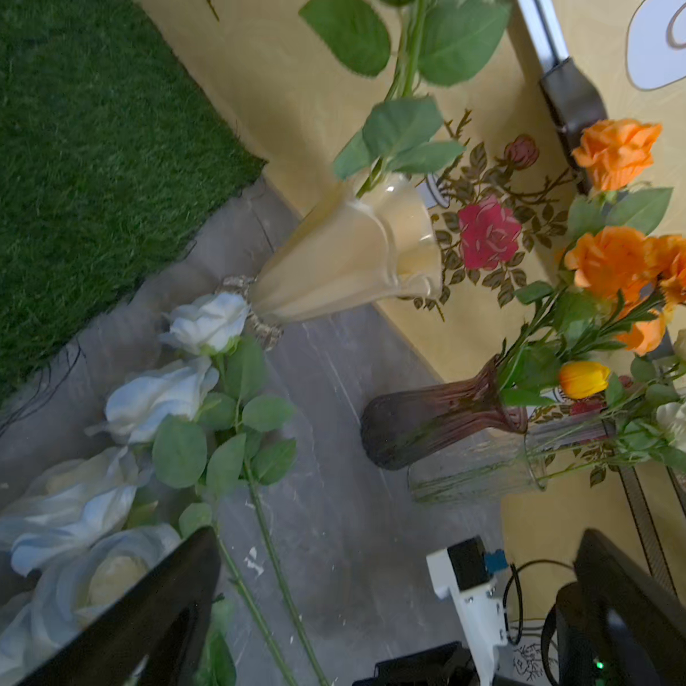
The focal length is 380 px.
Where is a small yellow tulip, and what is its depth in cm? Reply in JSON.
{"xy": [585, 377], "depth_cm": 36.5}
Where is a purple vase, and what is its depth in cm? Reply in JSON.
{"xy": [414, 422], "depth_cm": 51.9}
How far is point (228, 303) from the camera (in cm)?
35.7
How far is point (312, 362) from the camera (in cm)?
52.3
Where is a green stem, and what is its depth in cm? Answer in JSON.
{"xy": [272, 555], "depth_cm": 37.3}
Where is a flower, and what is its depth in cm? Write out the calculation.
Location: (612, 153)
Edges: (602, 121), (640, 173)
Apparent size = sqrt((640 - 602)**2 + (173 - 121)**2) = 64 px
True size ~ 5.5 cm
Distance = focal length * true size / apparent size = 380 * 5.5 / 64 = 32.7 cm
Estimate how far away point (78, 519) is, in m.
0.22
